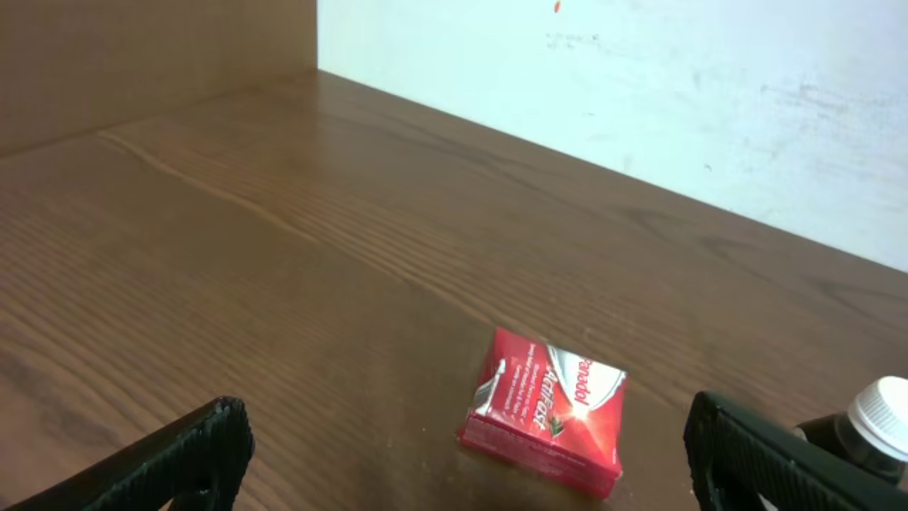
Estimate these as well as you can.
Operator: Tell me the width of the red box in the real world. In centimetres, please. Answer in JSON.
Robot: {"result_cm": 8.1}
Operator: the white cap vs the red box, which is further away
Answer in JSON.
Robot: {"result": "red box"}
